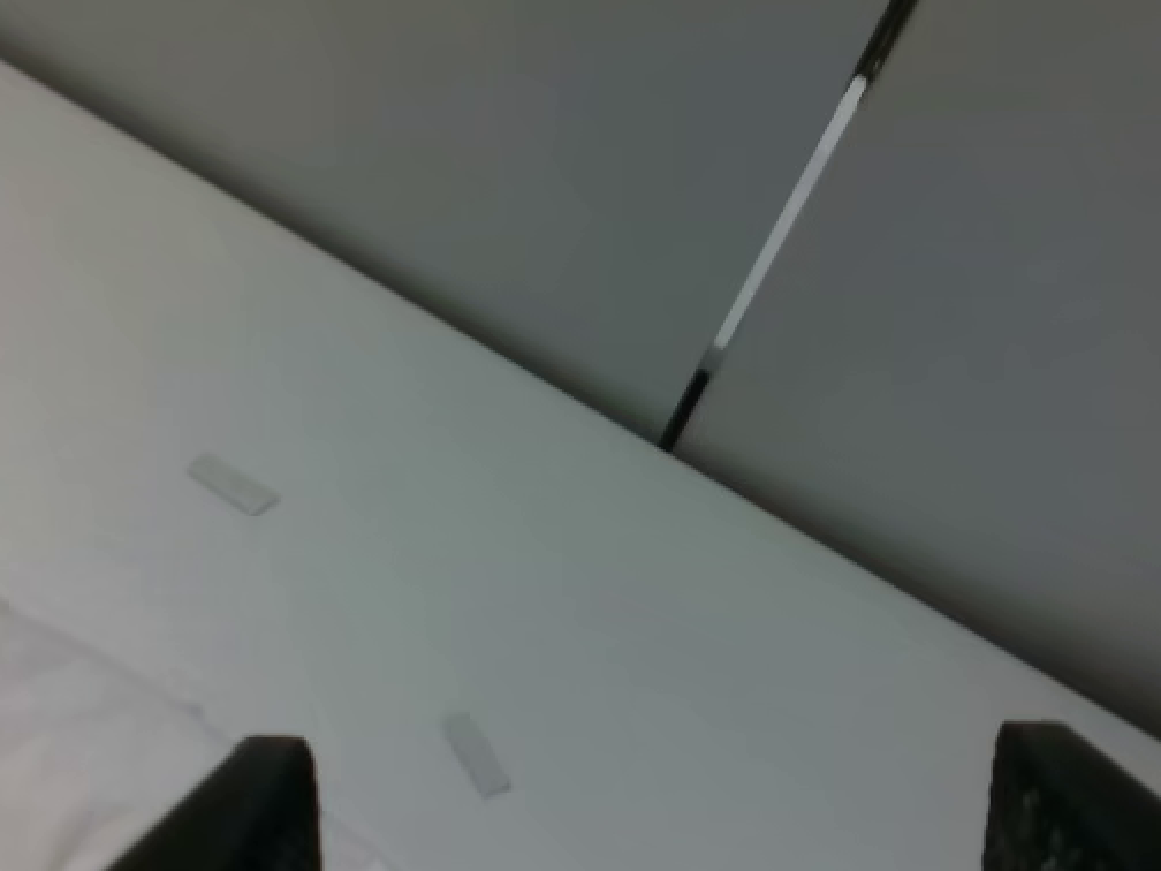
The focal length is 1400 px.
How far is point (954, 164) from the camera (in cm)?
46.2
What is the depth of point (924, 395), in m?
0.526
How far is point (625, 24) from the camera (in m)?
0.472
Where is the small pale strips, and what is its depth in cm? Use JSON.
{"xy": [231, 482], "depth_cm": 50.8}
